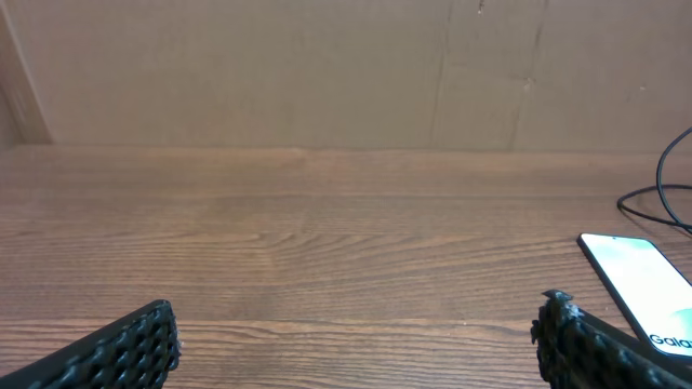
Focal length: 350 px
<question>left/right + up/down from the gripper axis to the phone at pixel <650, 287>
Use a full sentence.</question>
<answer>In the gripper's own frame, pointing the fingers straight at the phone at pixel <650, 287> calls for a shift of 28.7 centimeters to the right and 15.1 centimeters down.</answer>
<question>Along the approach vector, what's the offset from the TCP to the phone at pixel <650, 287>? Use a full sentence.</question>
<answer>The phone at pixel <650, 287> lies ahead of the gripper tips, along the gripper axis, by 18.6 centimeters.</answer>
